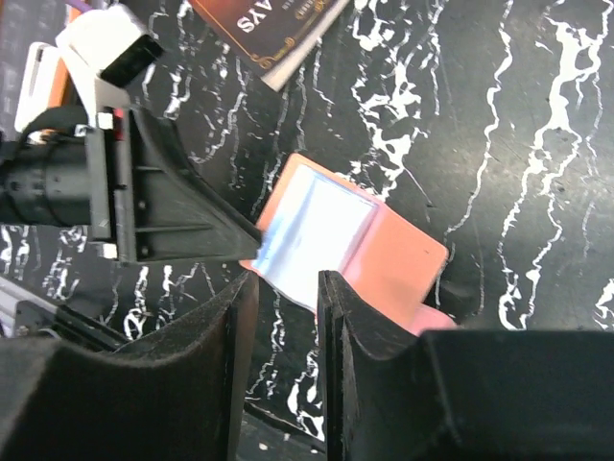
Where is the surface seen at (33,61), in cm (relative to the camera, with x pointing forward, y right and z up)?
(39.9, -29.4, 18.4)

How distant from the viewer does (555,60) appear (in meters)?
0.23

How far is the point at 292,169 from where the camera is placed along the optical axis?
288 millimetres

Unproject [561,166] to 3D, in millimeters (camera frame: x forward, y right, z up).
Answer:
(228, 155, 41)

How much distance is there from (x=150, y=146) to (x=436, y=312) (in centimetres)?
21.5

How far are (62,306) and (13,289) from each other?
0.11 metres

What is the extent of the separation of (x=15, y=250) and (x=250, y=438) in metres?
0.41

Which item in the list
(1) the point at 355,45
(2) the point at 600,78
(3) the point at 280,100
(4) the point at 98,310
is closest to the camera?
(2) the point at 600,78

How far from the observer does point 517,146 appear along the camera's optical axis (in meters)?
0.24

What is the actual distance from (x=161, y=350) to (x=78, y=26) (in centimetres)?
24.2

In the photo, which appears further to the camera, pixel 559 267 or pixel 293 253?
pixel 293 253

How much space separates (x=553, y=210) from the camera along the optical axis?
0.23m

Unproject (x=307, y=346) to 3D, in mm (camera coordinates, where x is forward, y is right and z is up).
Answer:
(310, 0, -92)

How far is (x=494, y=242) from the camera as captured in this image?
246 mm

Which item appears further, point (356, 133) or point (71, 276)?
point (71, 276)

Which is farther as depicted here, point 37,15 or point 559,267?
point 37,15

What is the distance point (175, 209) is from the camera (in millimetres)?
247

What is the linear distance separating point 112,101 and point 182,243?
101 mm

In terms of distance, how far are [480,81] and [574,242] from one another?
4.64 inches

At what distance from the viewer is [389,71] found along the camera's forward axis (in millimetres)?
271

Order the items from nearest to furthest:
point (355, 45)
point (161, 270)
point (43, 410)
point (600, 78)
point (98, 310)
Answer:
point (43, 410)
point (600, 78)
point (355, 45)
point (161, 270)
point (98, 310)

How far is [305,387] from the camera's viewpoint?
12.28 inches

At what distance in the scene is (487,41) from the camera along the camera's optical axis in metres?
0.24
